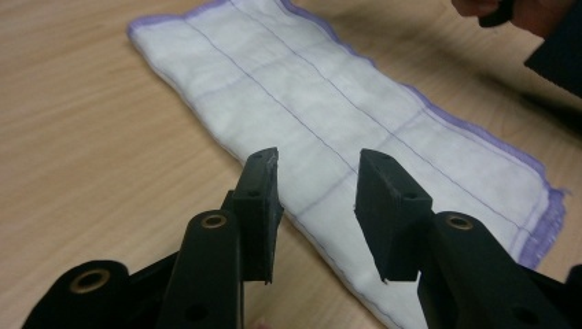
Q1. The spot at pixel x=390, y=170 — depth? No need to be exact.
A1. ~0.08m

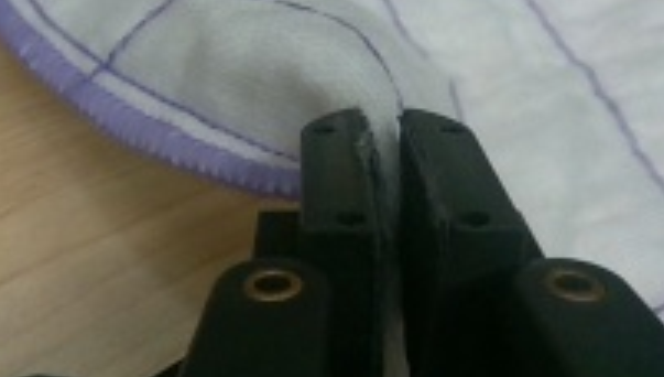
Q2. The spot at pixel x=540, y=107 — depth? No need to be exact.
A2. ~0.18m

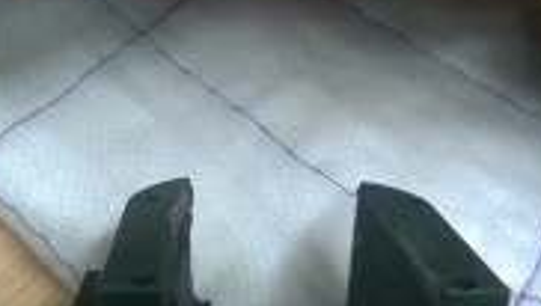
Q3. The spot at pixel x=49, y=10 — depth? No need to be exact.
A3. ~0.14m

